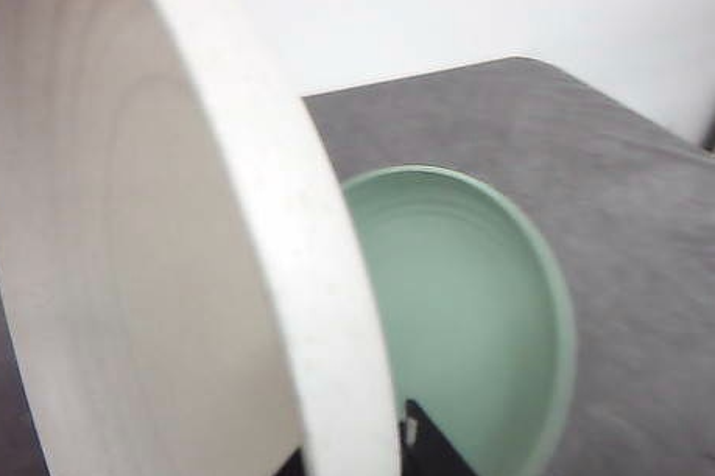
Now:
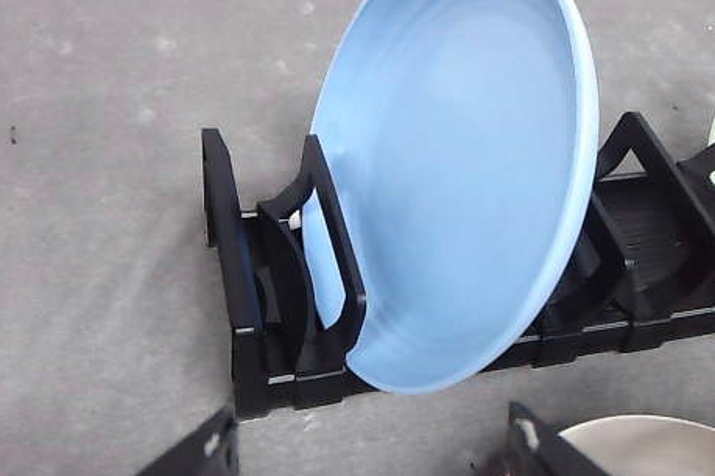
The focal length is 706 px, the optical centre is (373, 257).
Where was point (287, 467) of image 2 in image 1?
out of view
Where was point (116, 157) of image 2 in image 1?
out of view
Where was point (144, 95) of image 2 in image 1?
out of view
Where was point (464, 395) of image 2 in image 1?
out of view
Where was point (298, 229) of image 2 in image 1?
out of view
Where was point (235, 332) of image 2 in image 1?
out of view
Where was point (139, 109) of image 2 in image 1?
out of view
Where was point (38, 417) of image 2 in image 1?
out of view
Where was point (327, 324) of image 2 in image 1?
out of view
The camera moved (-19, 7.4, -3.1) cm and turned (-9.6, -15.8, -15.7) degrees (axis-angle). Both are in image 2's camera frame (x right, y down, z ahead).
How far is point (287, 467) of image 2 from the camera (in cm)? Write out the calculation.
Match in image 1: out of view, so can't triangulate
Depth ≈ 33.1 cm
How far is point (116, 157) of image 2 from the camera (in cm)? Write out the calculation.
Match in image 1: out of view, so can't triangulate
Depth ≈ 43.3 cm
